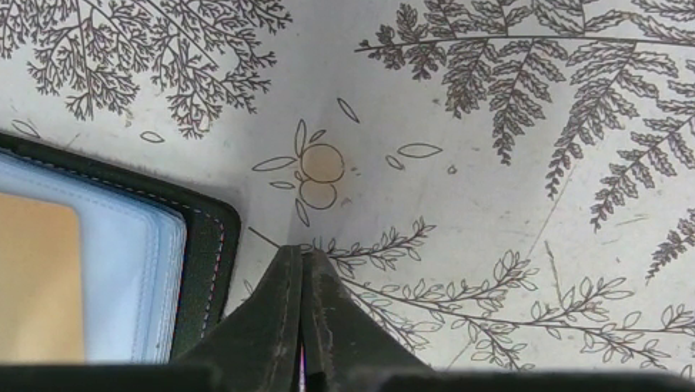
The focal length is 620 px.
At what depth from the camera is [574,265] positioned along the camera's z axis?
14.5 centimetres

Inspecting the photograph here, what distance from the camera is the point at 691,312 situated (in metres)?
0.146

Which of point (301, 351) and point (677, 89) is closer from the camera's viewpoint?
point (301, 351)

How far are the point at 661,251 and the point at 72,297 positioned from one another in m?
0.140

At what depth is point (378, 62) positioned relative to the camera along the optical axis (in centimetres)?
13.0

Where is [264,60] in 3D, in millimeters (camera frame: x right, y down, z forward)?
(-18, -29, 133)

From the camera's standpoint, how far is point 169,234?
0.141m

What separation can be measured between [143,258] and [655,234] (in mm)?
117

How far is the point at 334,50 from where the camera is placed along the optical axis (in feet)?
0.428

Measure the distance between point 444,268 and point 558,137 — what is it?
4.0 cm

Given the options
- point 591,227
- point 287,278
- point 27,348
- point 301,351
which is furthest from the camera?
point 27,348

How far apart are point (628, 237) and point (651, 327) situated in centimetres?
2.5

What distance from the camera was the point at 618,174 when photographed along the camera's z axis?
13.5 cm

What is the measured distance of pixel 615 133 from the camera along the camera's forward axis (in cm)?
13.1

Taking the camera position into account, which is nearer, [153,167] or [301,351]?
[301,351]

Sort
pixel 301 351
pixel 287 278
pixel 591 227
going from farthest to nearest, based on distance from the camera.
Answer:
pixel 591 227
pixel 287 278
pixel 301 351

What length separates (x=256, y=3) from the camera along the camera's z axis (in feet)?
0.421

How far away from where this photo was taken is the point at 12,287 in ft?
0.505

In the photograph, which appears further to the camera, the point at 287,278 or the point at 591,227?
the point at 591,227

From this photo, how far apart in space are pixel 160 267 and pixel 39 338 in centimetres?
4.6

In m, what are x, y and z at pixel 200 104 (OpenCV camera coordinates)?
(-0.034, -0.021, 0.138)

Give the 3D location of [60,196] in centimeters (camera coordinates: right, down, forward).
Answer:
(-6.8, 0.0, 14.2)

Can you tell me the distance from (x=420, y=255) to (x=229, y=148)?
52mm
